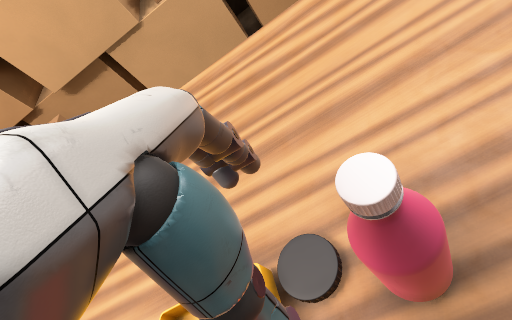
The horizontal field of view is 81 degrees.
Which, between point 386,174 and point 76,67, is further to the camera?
point 76,67

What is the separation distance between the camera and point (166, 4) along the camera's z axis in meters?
1.627

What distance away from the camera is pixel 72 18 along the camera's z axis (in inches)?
60.83

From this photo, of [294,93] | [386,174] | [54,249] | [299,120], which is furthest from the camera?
[294,93]

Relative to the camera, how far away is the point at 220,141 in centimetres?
19.0

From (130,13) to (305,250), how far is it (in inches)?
67.19

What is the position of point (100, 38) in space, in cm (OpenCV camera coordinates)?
(-84.6, -66.1, 164.4)

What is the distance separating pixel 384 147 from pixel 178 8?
164.8 cm

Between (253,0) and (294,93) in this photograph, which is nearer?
(294,93)

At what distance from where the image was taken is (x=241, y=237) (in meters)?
0.114

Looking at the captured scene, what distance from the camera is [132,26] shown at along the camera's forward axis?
64.65 inches

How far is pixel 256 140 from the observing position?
1.504ft

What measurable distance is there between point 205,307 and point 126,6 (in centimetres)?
184.6

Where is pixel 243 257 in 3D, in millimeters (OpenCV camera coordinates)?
(-5, 37, 113)

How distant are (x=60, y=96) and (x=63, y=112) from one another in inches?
4.77

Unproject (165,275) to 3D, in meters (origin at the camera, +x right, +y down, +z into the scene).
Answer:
(-0.030, 0.038, 0.099)

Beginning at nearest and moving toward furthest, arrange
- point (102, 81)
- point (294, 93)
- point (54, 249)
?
1. point (54, 249)
2. point (294, 93)
3. point (102, 81)

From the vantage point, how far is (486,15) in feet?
1.188

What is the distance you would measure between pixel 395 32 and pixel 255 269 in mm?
422

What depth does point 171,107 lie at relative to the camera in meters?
0.126

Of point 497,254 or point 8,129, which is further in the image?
point 497,254

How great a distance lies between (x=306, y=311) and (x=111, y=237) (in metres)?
0.267

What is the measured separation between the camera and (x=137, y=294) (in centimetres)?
42.3
